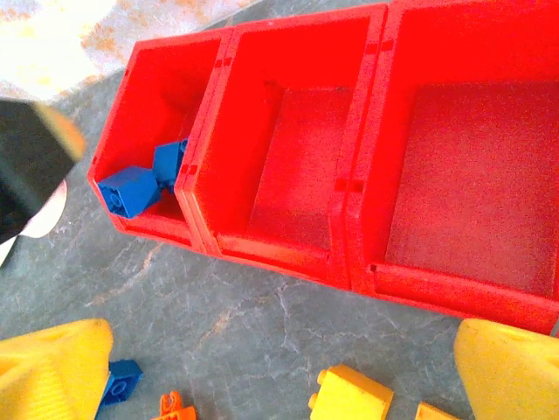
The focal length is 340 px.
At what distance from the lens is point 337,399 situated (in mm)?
206

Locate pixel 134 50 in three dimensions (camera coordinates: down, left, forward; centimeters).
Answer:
(-15.0, 14.3, 32.5)

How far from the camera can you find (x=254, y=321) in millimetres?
279

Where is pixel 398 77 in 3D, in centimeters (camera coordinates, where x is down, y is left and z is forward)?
(-8.2, -7.3, 21.4)

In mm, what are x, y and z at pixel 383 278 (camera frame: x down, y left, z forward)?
(42, -59, 202)

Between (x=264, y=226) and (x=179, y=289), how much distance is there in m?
0.106

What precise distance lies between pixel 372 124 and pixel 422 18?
75mm

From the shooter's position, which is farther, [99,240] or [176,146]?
[99,240]

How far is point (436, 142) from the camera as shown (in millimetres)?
251

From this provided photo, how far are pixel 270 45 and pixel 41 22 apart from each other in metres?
0.350

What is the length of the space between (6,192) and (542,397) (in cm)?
20.4

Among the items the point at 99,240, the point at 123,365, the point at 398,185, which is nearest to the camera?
the point at 398,185

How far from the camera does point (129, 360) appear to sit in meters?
0.321

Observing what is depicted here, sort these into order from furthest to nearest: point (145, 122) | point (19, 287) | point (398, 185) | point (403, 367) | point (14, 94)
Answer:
point (14, 94) > point (19, 287) > point (145, 122) > point (398, 185) > point (403, 367)

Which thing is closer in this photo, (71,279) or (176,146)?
(176,146)

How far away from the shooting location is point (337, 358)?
0.243 m

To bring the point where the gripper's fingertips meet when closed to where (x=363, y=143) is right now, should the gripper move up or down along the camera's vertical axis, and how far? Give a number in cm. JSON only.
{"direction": "up", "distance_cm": 7.1}

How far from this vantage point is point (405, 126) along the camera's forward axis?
0.246 meters

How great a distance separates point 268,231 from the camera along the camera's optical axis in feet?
0.962

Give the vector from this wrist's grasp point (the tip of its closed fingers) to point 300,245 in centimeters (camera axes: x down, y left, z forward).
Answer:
(-0.9, -1.2, 13.9)

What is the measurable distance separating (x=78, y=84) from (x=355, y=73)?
45.3 cm

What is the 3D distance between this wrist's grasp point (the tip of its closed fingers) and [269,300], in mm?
190

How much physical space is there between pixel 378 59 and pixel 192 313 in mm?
255

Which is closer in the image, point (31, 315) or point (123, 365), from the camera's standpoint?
point (123, 365)

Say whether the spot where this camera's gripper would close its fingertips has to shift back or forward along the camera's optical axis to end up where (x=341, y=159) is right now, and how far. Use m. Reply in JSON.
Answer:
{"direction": "forward", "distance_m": 0.103}

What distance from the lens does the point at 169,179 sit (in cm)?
32.2

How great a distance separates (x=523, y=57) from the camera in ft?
0.686
